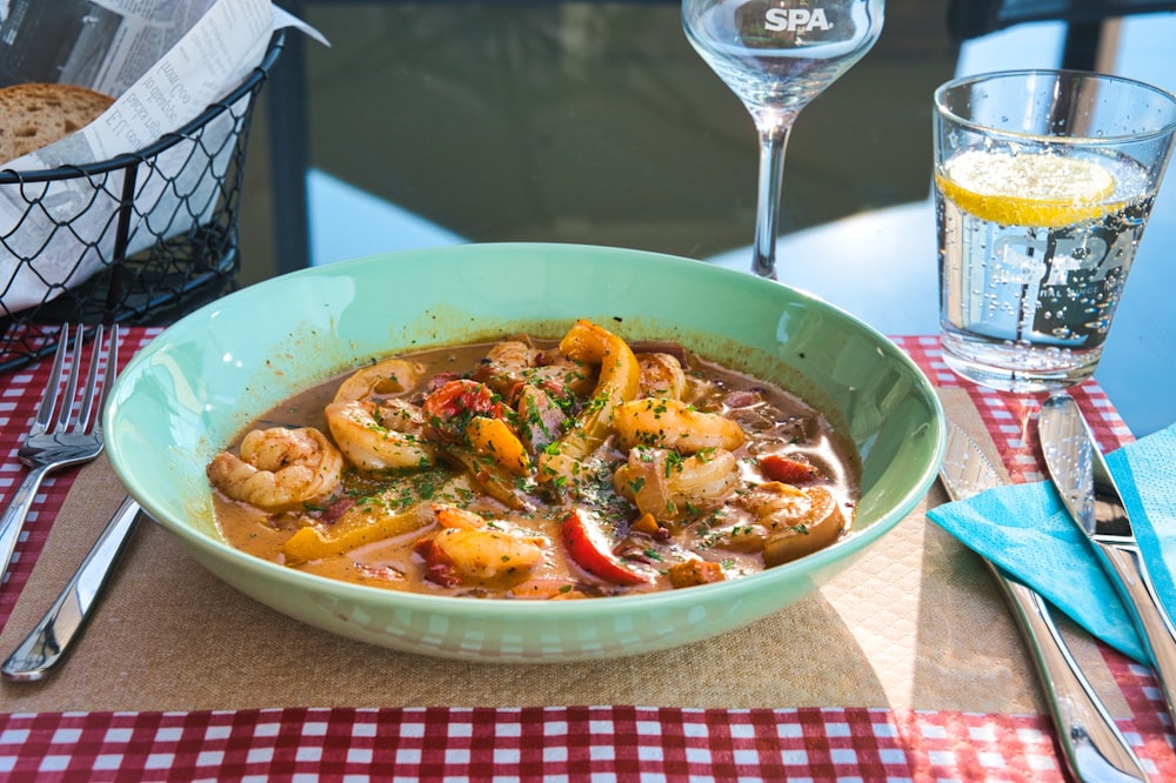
> Give me the depth of the bowl rim. (in cm) Format: JSON
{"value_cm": 46.6}
> Give me the depth of the surface at (1109, 476). (in cm) Format: JSON
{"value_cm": 58.5}
> Give me the depth of the seafood stew. (in cm) Format: JSON
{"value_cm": 58.0}
> Give me the depth of the lemon slice. (in cm) Format: JSON
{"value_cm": 63.9}
> Give me the depth of the surface at (495, 441). (in cm) Format: JSON
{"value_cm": 57.6}
